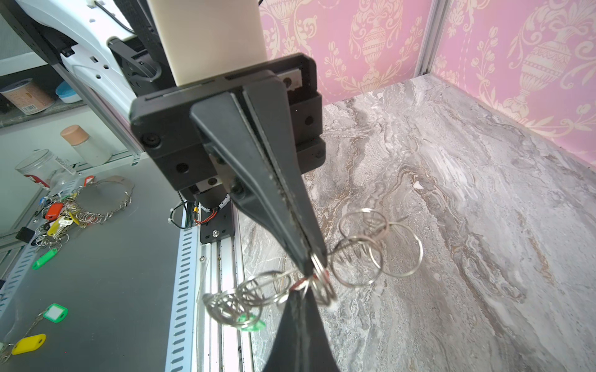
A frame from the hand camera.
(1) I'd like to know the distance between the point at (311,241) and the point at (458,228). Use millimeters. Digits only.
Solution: 420
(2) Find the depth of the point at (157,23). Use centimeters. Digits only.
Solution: 9.2
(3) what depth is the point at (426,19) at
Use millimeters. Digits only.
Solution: 668
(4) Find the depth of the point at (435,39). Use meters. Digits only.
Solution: 0.695
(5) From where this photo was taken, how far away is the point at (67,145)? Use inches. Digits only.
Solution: 25.6
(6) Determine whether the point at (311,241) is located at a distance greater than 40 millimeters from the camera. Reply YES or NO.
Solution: YES
